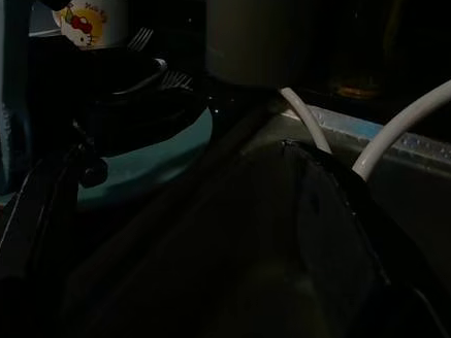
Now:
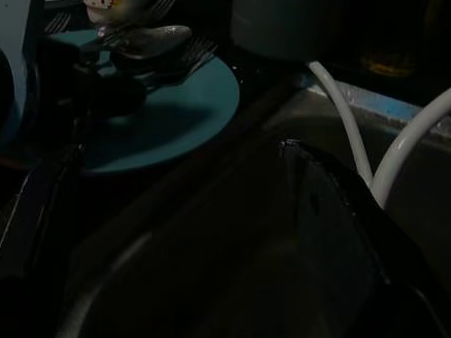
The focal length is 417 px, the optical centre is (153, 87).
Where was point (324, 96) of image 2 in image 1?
[297, 120]
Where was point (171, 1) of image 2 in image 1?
[147, 37]
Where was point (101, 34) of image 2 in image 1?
hidden
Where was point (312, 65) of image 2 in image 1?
[283, 91]
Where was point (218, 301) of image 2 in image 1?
[207, 328]
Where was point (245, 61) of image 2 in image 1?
[220, 90]
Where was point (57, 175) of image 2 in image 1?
on the gripper
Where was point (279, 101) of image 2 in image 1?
[254, 127]
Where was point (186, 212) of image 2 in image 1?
[167, 241]
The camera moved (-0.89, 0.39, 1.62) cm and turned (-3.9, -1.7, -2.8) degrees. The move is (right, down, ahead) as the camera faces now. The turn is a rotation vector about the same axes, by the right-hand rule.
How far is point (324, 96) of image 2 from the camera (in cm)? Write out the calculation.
Match in image 1: (297, 120)
Lens distortion: small
Without the rotation = (297, 120) rotated by (3.9, 1.7, 2.8) degrees = (309, 99)
Parallax in x = 309 - 324 = -15 px
Pixels from centre = 309 - 153 = 156 px
Depth = (focal length × move right - pixels from centre × move ahead) / parallax = (417 × (-0.89) - 156 × 1.62) / (-15) = (-371.13 - 252.72) / (-15) = -623.85 / (-15) = 41.6 cm
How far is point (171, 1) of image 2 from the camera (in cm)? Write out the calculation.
Match in image 1: (147, 37)
Lens distortion: small
Without the rotation = (147, 37) rotated by (3.9, 1.7, 2.8) degrees = (163, 8)
Parallax in x = 163 - 171 = -8 px, too small to triangulate
Depth by eye ≈ 45.1 cm
